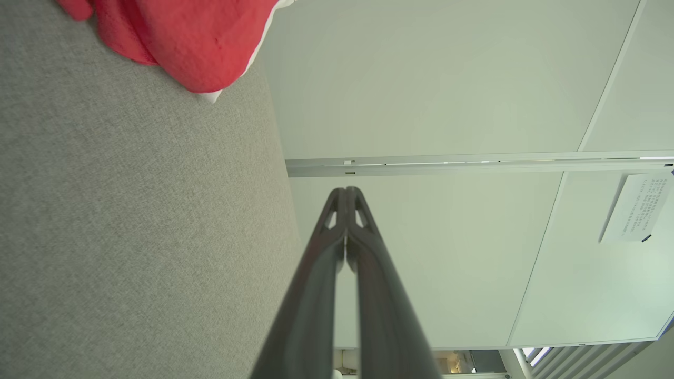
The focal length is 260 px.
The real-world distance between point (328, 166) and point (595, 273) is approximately 127 centimeters.
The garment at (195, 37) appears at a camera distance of 16 centimeters.
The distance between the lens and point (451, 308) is 125 centimeters.
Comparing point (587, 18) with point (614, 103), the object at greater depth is point (614, 103).
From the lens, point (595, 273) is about 108 centimeters away.
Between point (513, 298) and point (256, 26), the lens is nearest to point (256, 26).
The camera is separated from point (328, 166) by 89 centimeters.
